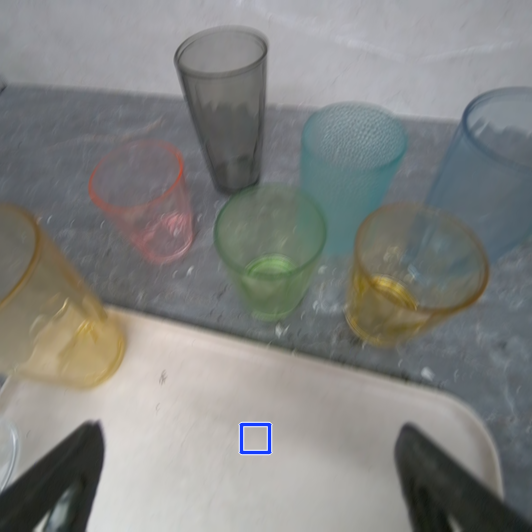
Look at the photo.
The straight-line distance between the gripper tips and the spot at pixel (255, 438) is fifteen centimetres.
